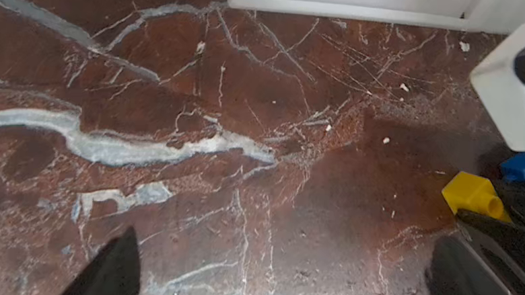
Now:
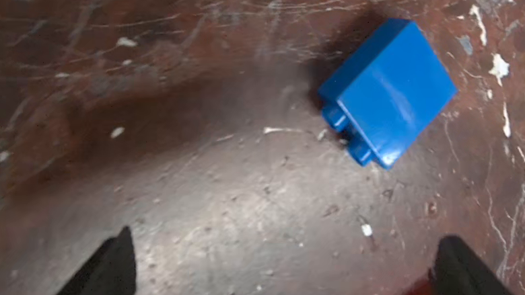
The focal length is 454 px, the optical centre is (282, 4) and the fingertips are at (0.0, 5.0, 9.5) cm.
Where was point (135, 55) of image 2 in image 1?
[406, 97]
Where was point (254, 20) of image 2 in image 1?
[472, 103]
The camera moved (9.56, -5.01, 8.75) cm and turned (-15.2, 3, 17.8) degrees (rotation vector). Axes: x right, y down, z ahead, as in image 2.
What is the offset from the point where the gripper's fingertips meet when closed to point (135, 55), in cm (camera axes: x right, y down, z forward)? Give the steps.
Same point in image 1: (406, 97)
Lens distortion: small
With the camera's turn undone = (406, 97) rotated by (15.2, -3, -17.8) degrees = (384, -61)
Shift in x = 384 - 135 = 249 px
Pixels from centre = 384 - 282 = 102 px
Depth = (focal length · move right - pixels from centre · move ahead) / shift = (454 · 9.56 - 102 · 8.75) / 249 = (4340.24 - 892.5) / 249 = 3447.74 / 249 = 13.8 cm
Right of the camera = (x - centre x) · depth / focal length = (135 - 282) · 13.8 / 454 = -4.5 cm
Down from the camera = (y - centre y) · depth / focal length = (55 - 4) · 13.8 / 454 = 1.6 cm
Offset = (right, down, depth) - fingertips = (-4.5, 1.6, 13.8) - (0.0, 5.0, 9.5) = (-4.5, -3.4, 4.3) cm
Would closing now pinch that exact spot? no
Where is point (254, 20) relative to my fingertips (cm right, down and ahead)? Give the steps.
Same point in image 1: (472, 103)
Lens distortion: small
With the camera's turn undone = (472, 103) rotated by (15.2, -3, -17.8) degrees = (446, -75)
Shift in x = 446 - 254 = 192 px
Pixels from centre = 446 - 282 = 164 px
Depth = (focal length · move right - pixels from centre · move ahead) / shift = (454 · 9.56 - 164 · 8.75) / 192 = (4340.24 - 1435) / 192 = 2905.24 / 192 = 15.1 cm
Right of the camera = (x - centre x) · depth / focal length = (254 - 282) · 15.1 / 454 = -0.9 cm
Down from the camera = (y - centre y) · depth / focal length = (20 - 4) · 15.1 / 454 = 0.5 cm
Offset = (right, down, depth) - fingertips = (-0.9, 0.5, 15.1) - (0.0, 5.0, 9.5) = (-0.9, -4.5, 5.6) cm
Would closing now pinch that exact spot? no
